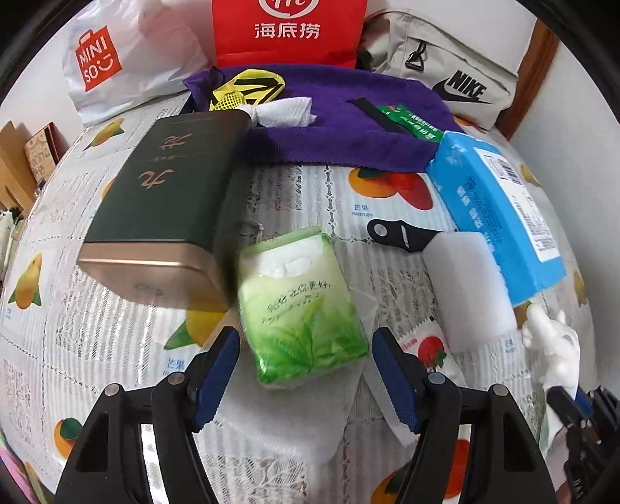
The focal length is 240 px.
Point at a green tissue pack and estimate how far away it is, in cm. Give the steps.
Position in the image: (300, 319)
Edge pixels: (243, 326), (347, 289)
Size in pixels = sqrt((347 - 243)**2 + (326 - 289)**2) = 110 px
Physical size ~ 5.4 cm
Depth = focal length * physical size / size in pixels = 240 * 5.4 / 110 = 11.8 cm
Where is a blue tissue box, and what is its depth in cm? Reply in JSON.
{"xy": [485, 195], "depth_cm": 14.0}
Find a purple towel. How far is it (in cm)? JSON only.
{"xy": [343, 135], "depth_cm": 16.8}
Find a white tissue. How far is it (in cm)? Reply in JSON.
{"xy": [476, 312], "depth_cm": 11.7}
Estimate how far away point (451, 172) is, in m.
0.172
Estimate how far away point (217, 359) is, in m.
0.085
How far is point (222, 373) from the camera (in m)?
0.087
